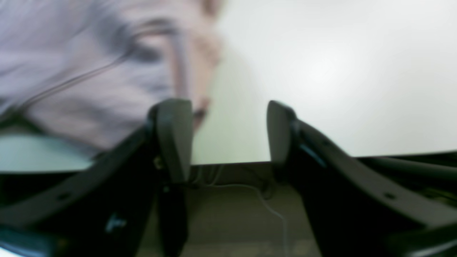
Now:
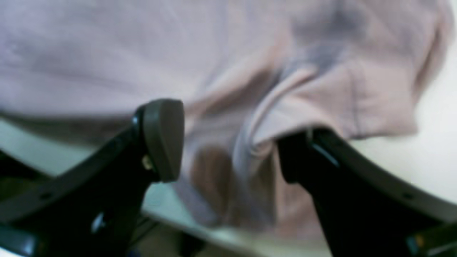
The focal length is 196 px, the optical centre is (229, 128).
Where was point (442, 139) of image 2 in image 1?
[250, 45]
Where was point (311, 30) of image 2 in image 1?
out of view
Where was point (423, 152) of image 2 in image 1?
[241, 57]
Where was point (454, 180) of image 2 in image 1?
[265, 70]
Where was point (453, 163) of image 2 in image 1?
[261, 59]
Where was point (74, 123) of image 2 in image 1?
out of view
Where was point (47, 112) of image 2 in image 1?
out of view
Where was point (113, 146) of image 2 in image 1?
on the gripper
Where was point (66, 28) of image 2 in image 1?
out of view
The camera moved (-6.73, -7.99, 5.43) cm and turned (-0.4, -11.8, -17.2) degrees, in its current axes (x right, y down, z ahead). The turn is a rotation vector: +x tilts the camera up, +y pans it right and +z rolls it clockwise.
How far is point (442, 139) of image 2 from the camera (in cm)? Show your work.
Same point in image 1: (250, 45)
Lens distortion: too large to triangulate
Estimated depth ~ 14.0 cm
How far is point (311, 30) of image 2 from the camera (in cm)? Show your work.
Same point in image 1: out of view, so can't triangulate
Estimated depth ~ 13.4 cm
